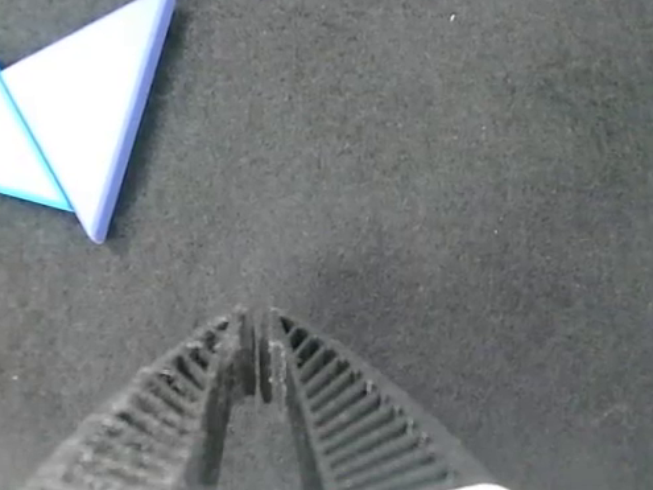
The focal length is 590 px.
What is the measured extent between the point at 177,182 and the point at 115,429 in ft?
0.26

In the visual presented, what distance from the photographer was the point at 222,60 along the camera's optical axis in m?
0.16

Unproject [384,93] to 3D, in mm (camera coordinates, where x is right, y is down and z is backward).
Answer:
(16, -41, -164)

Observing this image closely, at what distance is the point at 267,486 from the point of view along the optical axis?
14.5 centimetres

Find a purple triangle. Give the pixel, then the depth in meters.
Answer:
[90, 87], 0.149 meters

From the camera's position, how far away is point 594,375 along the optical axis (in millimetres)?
155

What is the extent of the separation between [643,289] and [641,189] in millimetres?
27

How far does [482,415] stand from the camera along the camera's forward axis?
0.499 ft

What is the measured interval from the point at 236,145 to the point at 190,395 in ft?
0.25

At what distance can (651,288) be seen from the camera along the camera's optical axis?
0.525ft

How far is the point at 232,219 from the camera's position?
0.16 m

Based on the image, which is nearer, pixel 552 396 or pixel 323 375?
pixel 323 375

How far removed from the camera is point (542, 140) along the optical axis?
0.17 m

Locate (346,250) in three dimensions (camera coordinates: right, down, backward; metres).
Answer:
(0.005, 0.001, -0.157)

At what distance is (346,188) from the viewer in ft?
0.52

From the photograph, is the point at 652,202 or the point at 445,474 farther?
the point at 652,202

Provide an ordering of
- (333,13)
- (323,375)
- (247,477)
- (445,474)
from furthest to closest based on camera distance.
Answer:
(333,13) → (247,477) → (323,375) → (445,474)
